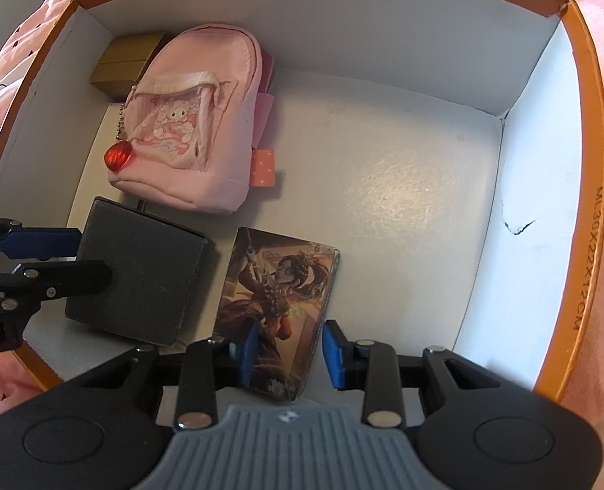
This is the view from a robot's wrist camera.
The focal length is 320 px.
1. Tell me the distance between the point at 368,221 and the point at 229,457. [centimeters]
Approximately 13.4 cm.
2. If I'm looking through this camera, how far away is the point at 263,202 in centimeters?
Approximately 17.1 cm.
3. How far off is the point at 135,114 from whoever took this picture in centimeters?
Approximately 14.2 cm.
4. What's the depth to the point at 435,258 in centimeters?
Approximately 15.2 cm.
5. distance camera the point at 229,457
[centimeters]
Approximately 4.3 cm.
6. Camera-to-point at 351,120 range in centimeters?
Approximately 16.7 cm.
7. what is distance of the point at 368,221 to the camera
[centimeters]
Approximately 16.0 cm.
